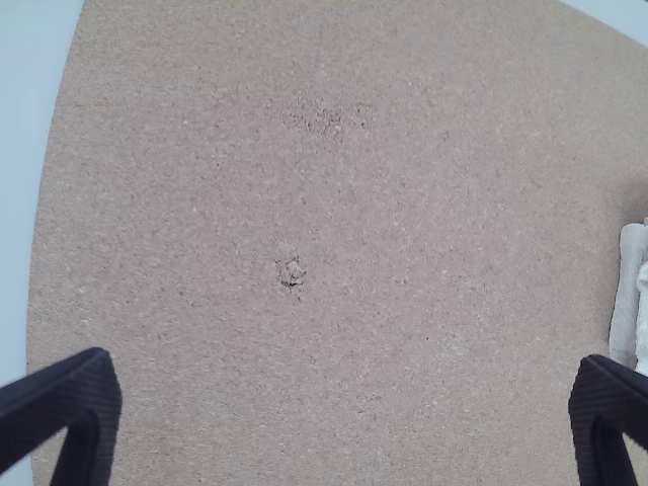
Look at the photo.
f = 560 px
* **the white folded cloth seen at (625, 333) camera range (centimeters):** 29.1
